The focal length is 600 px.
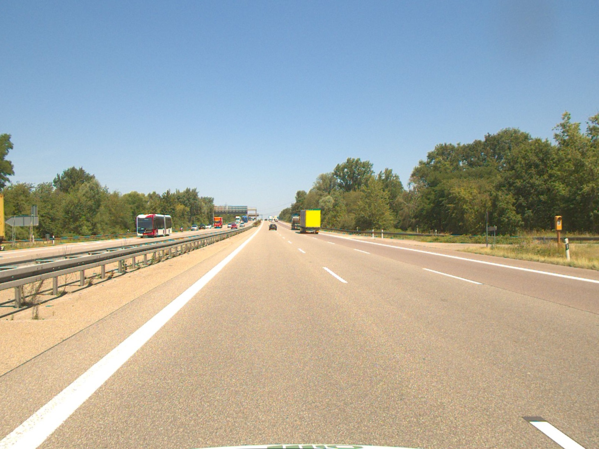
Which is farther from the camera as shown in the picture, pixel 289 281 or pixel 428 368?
pixel 289 281

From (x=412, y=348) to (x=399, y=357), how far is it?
61 cm

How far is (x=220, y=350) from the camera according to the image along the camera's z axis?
7395 mm

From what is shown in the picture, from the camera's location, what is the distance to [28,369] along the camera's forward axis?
6.36m

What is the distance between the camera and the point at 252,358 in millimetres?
7023

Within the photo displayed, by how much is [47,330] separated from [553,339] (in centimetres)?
721

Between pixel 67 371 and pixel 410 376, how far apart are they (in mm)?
3552

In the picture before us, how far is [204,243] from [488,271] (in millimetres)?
25601

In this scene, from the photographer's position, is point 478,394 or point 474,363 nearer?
point 478,394

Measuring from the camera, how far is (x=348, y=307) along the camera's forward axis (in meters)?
11.5

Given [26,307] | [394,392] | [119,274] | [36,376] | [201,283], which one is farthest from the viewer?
[119,274]

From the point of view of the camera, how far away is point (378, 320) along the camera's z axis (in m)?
10.0

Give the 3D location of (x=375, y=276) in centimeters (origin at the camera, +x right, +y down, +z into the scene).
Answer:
(234, 153, 1869)

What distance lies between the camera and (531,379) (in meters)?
6.19

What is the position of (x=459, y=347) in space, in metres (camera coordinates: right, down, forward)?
(2.04, 1.50, 7.78)

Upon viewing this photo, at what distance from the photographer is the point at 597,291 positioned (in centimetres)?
1511

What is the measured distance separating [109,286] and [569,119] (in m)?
68.0

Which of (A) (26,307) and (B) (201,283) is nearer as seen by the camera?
(A) (26,307)

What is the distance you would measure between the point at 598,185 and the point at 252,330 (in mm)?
70261

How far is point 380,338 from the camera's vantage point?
835 centimetres

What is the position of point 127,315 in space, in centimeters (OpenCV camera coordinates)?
(-291, 146, 1017)

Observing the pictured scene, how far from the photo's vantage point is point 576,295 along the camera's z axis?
46.6 feet

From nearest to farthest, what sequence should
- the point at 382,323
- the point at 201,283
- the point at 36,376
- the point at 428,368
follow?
the point at 36,376, the point at 428,368, the point at 382,323, the point at 201,283
